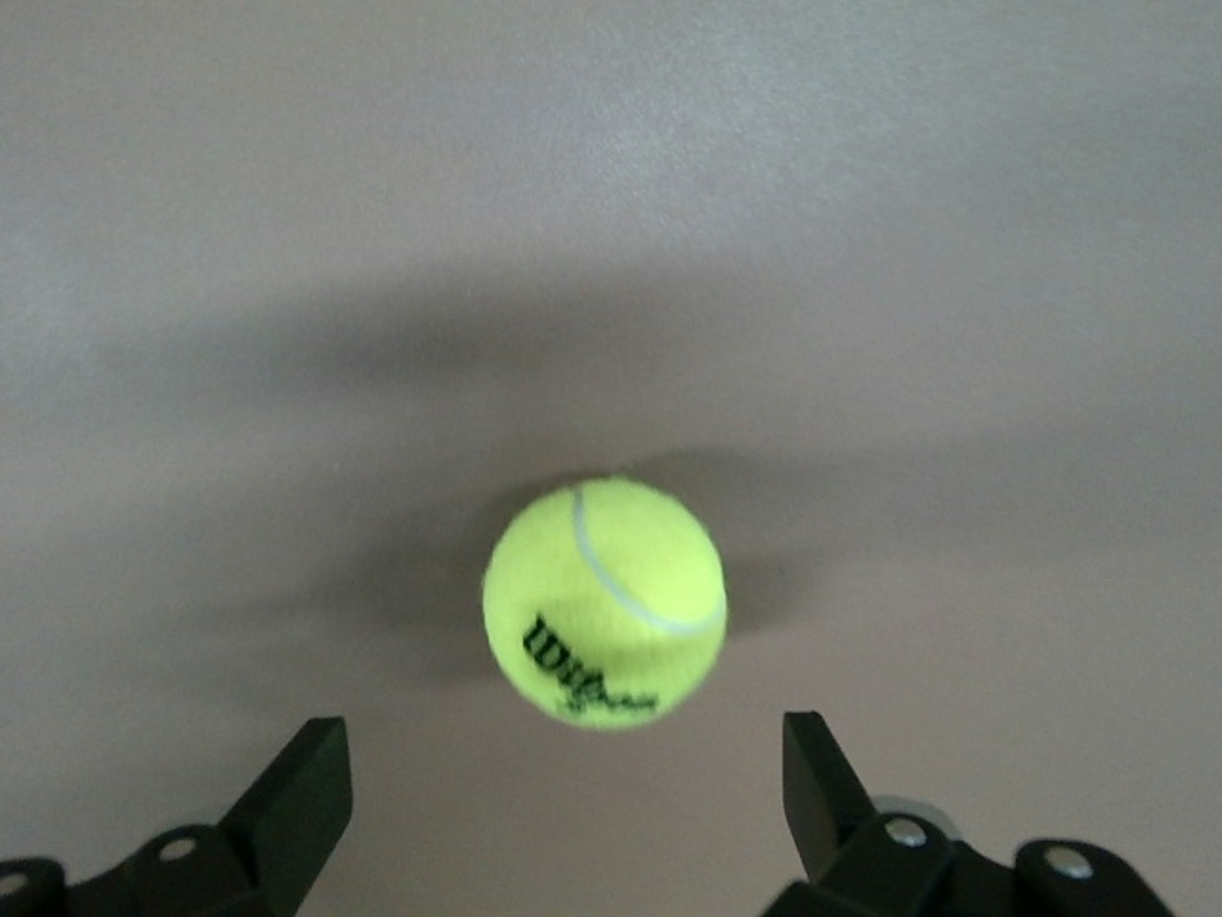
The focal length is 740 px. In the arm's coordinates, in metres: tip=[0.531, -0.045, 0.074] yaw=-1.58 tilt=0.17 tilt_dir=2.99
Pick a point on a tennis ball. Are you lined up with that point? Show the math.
Tennis ball: pixel (604, 587)
Going straight down, the gripper lands at: (574, 668)
Gap right in the image ≈ 0.008 m
Gap up in the image ≈ 0.020 m
Image right, in the arm's axes = (cos(yaw), sin(yaw)) = (cos(-1.58), sin(-1.58)) = (-0.009, -1.000)
Image up, in the arm's axes = (-sin(yaw), cos(yaw)) = (1.000, -0.009)
Move = gap right × image right + gap up × image up = 0.008 × (-0.009, -1.000) + 0.020 × (1.000, -0.009) = (0.020, -0.008) m
Target = tip + move = (0.531, -0.045) + (0.020, -0.008) = (0.551, -0.053) m
Distance to move = √(0.020² + (-0.008)²) = 0.022 m
Lined up (within 0.02 m)? 0.022 ≥ 0.02, so no
